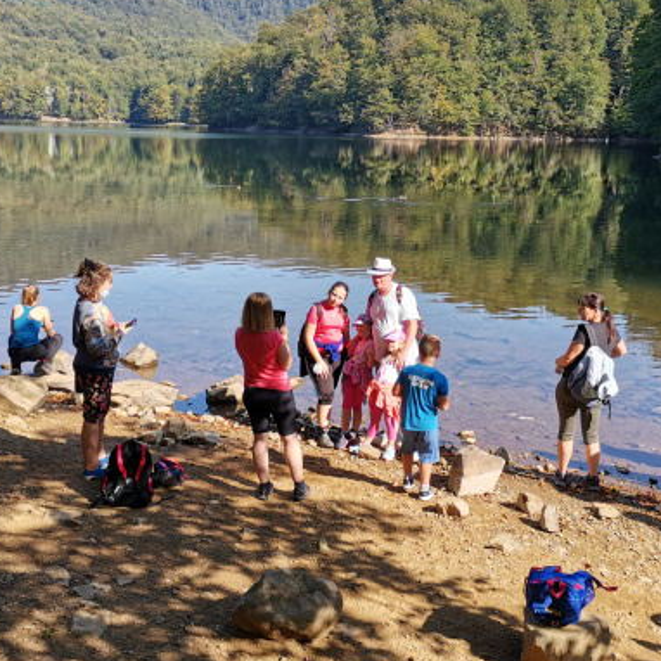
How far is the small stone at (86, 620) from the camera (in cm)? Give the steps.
Endpoints: (70, 622), (107, 622)
Real size ≈ 22.1 cm
Size in pixels = 107 - 70 = 37 px
Focal length ≈ 840 px
Depth = focal length × real size / size in pixels = 840 × 22.1 / 37 = 501.7 cm
